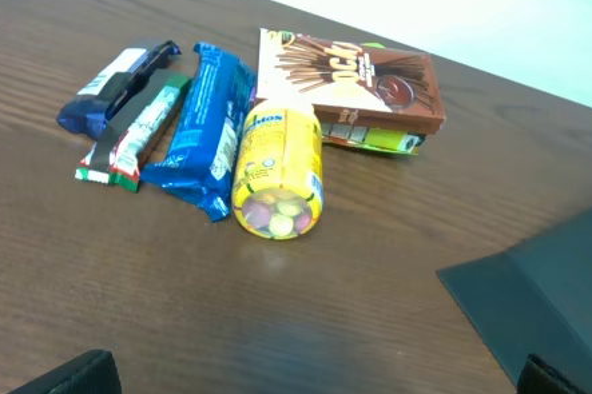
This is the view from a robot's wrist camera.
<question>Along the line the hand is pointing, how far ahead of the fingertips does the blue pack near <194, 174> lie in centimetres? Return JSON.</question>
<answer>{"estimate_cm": 17.6}</answer>
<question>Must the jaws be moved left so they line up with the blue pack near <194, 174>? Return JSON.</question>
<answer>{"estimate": true}</answer>
